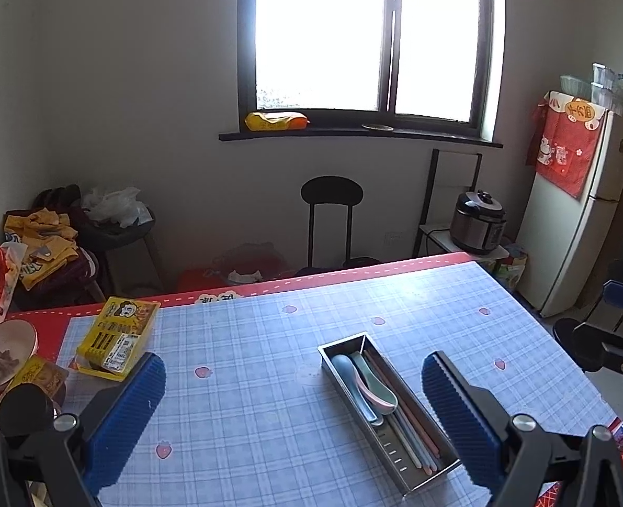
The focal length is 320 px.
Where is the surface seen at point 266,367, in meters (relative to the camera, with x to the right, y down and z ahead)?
(-0.076, 0.195, 0.526)

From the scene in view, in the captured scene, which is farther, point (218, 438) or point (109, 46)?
point (109, 46)

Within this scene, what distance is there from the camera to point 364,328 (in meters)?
0.620

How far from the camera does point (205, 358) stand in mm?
529

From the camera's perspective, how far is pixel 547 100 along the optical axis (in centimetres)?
140.3

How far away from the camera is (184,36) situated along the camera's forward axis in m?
0.948

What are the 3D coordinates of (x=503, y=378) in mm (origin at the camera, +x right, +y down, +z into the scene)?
(372, 232, 504)

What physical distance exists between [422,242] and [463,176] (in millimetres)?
463

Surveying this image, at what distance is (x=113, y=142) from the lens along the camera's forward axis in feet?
3.432

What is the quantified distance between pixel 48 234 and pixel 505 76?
2.287 m

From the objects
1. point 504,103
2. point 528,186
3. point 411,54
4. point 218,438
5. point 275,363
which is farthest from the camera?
point 528,186

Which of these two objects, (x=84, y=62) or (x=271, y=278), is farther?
(x=271, y=278)

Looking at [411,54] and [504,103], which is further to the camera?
[504,103]

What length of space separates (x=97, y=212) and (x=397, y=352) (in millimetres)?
1037

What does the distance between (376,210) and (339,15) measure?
98.8 centimetres

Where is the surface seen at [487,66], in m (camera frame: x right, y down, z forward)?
(1.066, -1.121, 1.478)

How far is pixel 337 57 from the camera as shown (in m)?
1.289

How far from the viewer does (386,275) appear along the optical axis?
774 mm

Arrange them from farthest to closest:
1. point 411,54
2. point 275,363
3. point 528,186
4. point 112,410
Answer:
point 528,186
point 411,54
point 275,363
point 112,410

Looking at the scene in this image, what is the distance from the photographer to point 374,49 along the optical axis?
131.0 centimetres

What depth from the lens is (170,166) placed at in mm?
1181

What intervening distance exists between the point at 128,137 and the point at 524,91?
2159 mm

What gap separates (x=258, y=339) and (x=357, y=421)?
242 millimetres
